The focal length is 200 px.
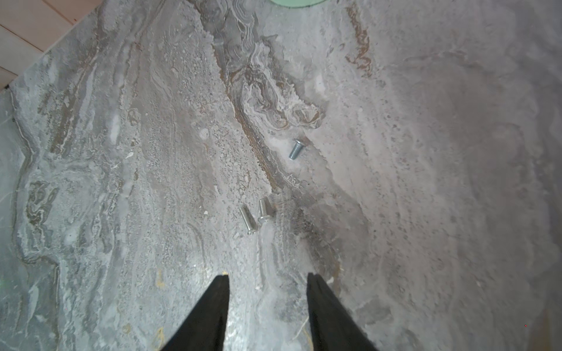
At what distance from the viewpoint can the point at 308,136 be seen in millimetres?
165

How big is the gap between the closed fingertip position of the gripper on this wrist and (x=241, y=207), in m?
0.08

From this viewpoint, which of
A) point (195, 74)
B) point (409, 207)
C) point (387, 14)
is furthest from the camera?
point (195, 74)

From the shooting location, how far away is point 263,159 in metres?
0.17

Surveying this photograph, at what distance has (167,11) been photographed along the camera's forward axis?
0.24 meters

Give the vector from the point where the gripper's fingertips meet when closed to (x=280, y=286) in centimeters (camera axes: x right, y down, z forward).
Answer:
(0.8, 2.9, 5.2)

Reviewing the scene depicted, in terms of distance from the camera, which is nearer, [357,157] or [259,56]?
[357,157]

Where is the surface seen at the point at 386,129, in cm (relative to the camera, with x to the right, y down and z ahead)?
(9.1, -3.2, 15.2)

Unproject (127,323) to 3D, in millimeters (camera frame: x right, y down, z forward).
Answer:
(-122, 122, 169)

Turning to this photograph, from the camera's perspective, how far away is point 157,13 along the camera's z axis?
0.24 m

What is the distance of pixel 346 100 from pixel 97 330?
11.30 inches

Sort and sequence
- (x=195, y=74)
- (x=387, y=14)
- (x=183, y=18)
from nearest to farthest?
1. (x=387, y=14)
2. (x=195, y=74)
3. (x=183, y=18)

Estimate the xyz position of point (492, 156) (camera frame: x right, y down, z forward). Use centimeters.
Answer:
(15.1, -1.0, 13.2)

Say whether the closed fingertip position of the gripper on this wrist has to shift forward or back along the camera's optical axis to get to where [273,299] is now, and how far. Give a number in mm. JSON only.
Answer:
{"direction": "forward", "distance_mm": 51}

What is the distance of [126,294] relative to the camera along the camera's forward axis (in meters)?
0.17

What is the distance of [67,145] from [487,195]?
397 millimetres

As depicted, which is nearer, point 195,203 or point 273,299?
point 273,299

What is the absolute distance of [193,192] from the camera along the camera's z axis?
180mm

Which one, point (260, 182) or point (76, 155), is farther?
point (76, 155)

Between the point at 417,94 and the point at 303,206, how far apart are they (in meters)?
0.12

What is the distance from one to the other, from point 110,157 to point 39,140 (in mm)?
124

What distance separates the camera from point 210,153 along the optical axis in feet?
0.60

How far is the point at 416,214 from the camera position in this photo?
0.445 ft

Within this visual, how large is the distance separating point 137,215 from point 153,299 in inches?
2.84

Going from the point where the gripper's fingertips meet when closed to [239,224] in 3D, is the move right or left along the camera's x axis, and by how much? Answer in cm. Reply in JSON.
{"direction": "left", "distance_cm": 2.6}

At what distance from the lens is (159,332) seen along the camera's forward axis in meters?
0.16

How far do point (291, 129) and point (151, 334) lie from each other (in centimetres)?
19.8
